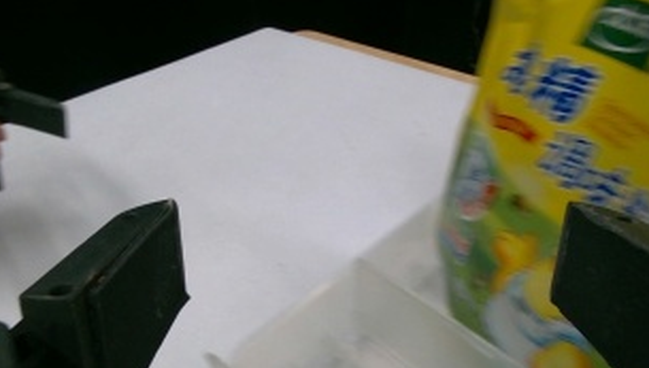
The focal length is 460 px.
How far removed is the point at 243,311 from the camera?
28.7cm

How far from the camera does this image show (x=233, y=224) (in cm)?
35.6

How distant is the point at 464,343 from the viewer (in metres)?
0.20

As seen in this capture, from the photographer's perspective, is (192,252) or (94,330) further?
(192,252)

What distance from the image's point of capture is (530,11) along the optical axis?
0.19 metres

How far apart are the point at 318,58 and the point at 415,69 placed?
13.0cm

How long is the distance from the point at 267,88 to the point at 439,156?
0.23m

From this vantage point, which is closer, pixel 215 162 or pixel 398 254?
pixel 398 254

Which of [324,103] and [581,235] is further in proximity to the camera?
[324,103]

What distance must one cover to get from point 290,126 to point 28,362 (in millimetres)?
419

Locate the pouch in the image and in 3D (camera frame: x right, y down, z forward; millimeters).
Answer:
[598, 132], at (96, -18, 162)

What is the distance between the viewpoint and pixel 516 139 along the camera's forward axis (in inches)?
7.57

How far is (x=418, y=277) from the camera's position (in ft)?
0.95

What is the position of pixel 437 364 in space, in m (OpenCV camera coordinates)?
(0.056, 0.089, 0.223)

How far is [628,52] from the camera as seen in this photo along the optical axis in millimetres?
154

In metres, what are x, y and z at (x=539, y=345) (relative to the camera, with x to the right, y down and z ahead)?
(0.086, 0.065, 0.182)

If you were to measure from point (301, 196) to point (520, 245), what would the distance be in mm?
212

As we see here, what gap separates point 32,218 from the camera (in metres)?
0.38
